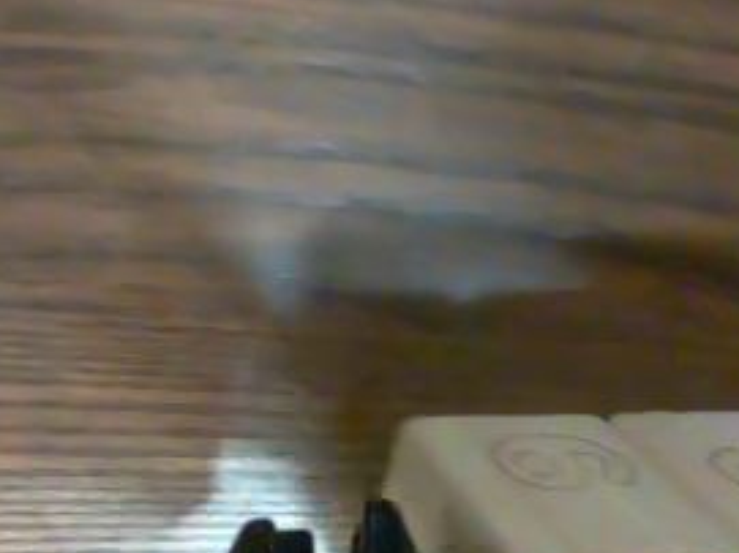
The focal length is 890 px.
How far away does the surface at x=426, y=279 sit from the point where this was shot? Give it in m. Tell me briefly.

The surface at x=426, y=279 is at a depth of 0.10 meters.

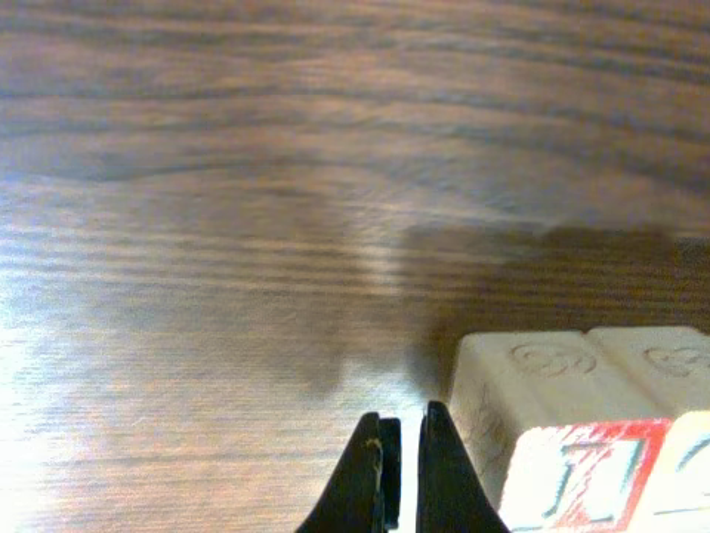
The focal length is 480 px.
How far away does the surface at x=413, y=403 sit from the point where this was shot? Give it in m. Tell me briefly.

The surface at x=413, y=403 is at a depth of 0.11 meters.

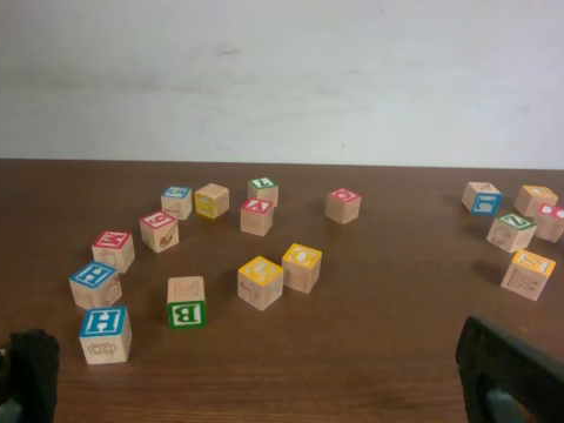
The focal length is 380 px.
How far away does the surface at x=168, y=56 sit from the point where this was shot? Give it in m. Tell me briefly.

The surface at x=168, y=56 is at a depth of 0.53 meters.

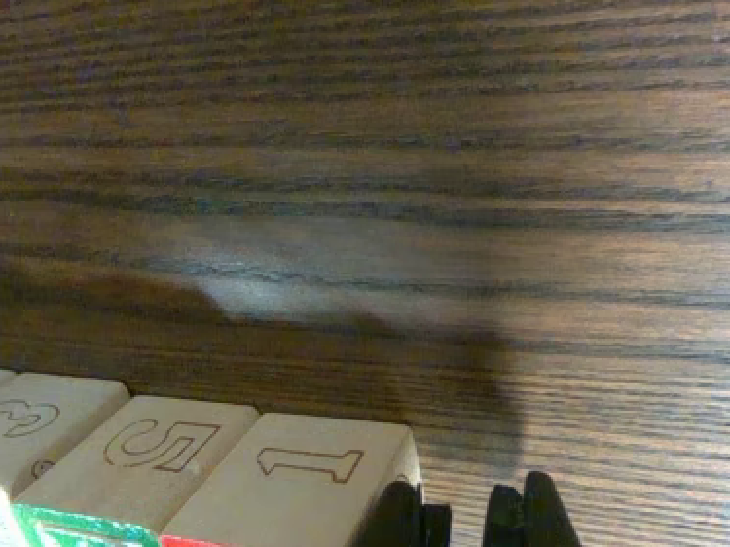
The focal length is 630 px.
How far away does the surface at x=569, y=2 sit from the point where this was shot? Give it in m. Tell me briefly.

The surface at x=569, y=2 is at a depth of 0.07 meters.

